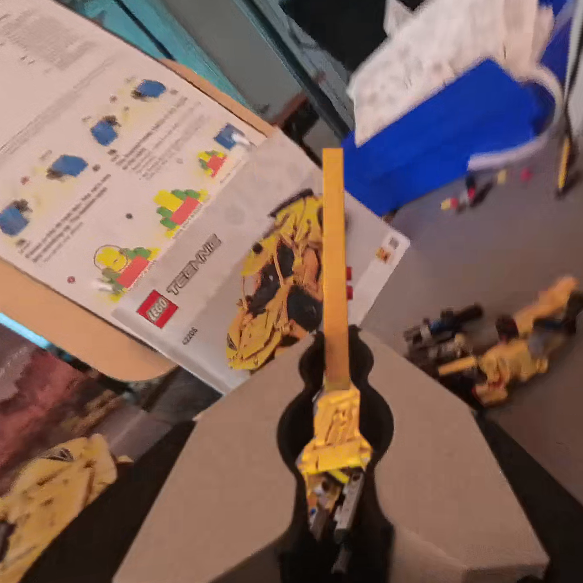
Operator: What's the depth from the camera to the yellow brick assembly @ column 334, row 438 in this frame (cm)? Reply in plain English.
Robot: Around 23.2 cm.
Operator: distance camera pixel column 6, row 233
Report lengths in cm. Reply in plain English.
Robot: Approximately 46.3 cm.
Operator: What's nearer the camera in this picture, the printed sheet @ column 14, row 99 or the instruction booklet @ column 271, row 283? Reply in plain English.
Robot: The instruction booklet is closer.
